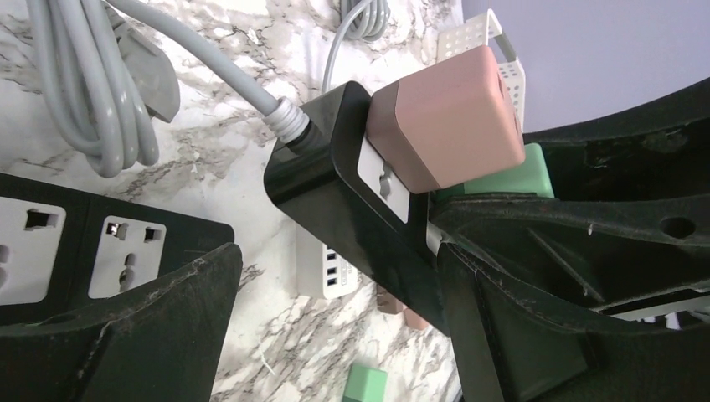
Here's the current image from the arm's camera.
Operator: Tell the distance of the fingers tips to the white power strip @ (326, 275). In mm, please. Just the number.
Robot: 165
